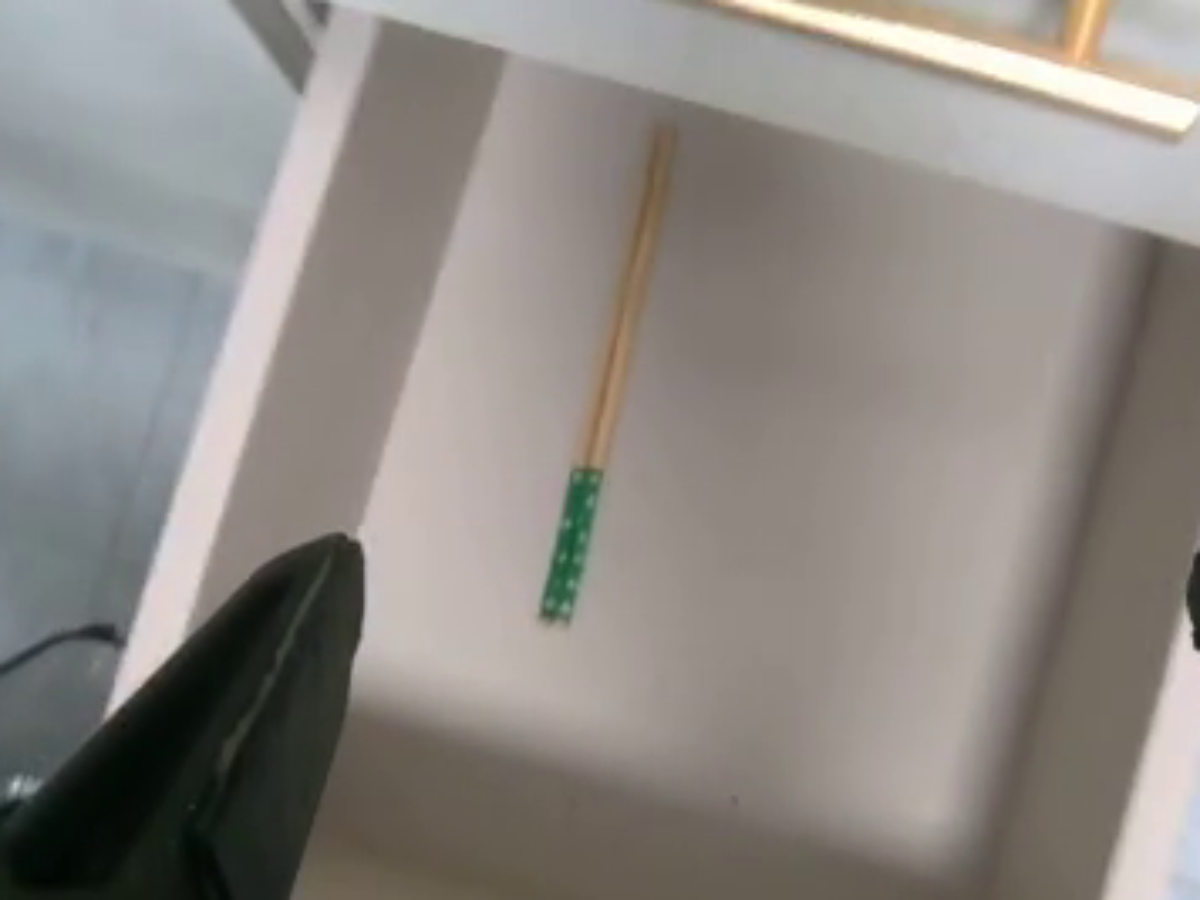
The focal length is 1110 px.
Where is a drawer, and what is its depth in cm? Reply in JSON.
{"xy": [733, 881], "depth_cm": 51.8}
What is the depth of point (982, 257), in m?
0.54
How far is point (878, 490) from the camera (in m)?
0.53
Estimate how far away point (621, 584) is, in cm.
52.7
